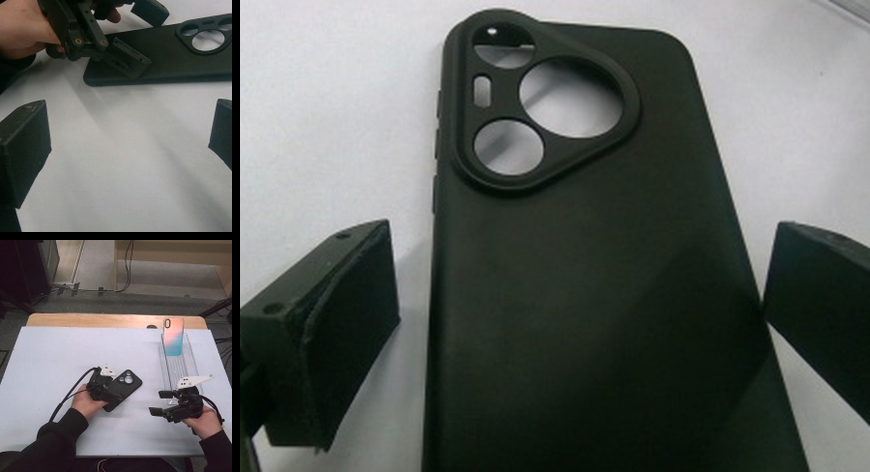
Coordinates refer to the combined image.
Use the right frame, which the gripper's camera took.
Estimate the distance between the camera and the spot at pixel column 391, row 286. No need to be exact. Answer in a sentence.
The spot at pixel column 391, row 286 is at a depth of 9 cm.
Estimate the distance between the camera and the black phone case located at column 591, row 286. No need to be exact. Answer in a sentence.
The black phone case located at column 591, row 286 is at a depth of 10 cm.
Estimate the distance between the camera and the spot at pixel column 371, row 121. No need to be exact. Answer in a sentence.
The spot at pixel column 371, row 121 is at a depth of 12 cm.
Estimate the distance between the camera and the spot at pixel column 371, row 430. No need to be exact. Answer in a sentence.
The spot at pixel column 371, row 430 is at a depth of 9 cm.
Estimate the distance between the camera and the spot at pixel column 548, row 25. No need to be exact. Answer in a sentence.
The spot at pixel column 548, row 25 is at a depth of 13 cm.
Estimate the distance between the camera and the spot at pixel column 601, row 257. No need to be exact. Answer in a sentence.
The spot at pixel column 601, row 257 is at a depth of 10 cm.
Tell me if the spot at pixel column 538, row 259 is beyond 8 cm from the camera. Return a boolean.
True
